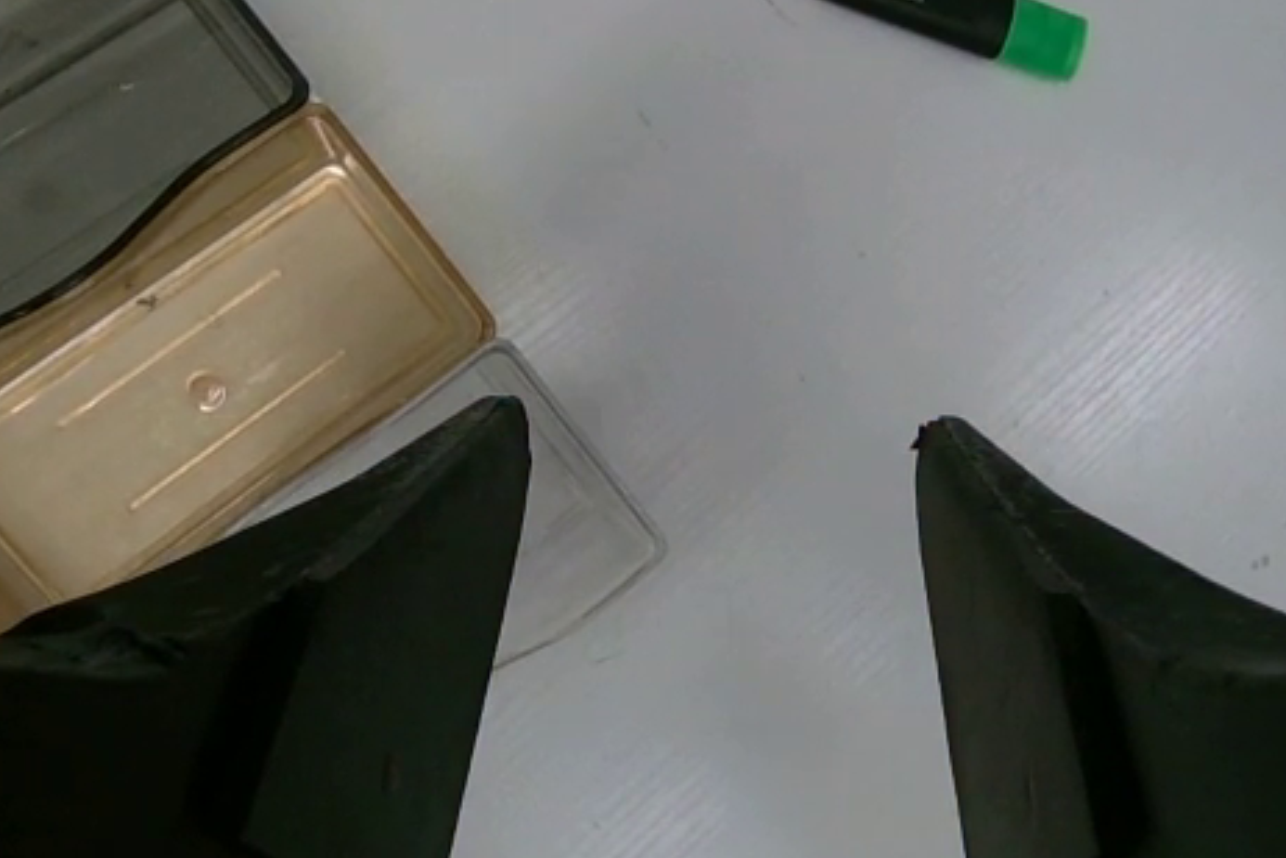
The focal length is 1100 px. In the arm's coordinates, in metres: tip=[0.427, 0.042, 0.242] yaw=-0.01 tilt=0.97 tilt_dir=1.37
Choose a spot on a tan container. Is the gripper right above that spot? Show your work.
Tan container: pixel (96, 441)
Spot straight below the gripper: (569, 406)
Error right in the picture ~ -0.142 m
Error up in the picture ~ -0.010 m
Picture right, in the arm's axes = (cos(yaw), sin(yaw)) = (cos(-0.01), sin(-0.01)) = (1.000, -0.010)
Picture up, in the arm's axes = (-sin(yaw), cos(yaw)) = (0.010, 1.000)
Move = error right * picture right + error up * picture up = -0.142 * (1.000, -0.010) + (-0.010) * (0.010, 1.000) = (-0.142, -0.009) m
New position = tip + move = (0.427, 0.042) + (-0.142, -0.009) = (0.285, 0.033) m
Distance to move = sqrt((-0.142)**2 + (-0.009)**2) = 0.142 m
Lined up (within 0.02 m)? 0.142 >= 0.02, so no
